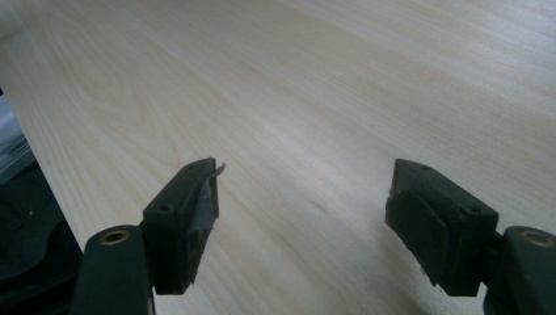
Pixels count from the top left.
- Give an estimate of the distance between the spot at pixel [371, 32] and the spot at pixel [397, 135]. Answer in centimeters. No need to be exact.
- 7 cm
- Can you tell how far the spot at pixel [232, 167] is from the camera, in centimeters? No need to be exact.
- 15 cm
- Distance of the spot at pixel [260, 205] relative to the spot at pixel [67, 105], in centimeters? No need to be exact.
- 17 cm
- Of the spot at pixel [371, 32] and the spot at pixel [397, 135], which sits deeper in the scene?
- the spot at pixel [371, 32]
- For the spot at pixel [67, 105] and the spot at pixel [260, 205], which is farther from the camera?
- the spot at pixel [67, 105]
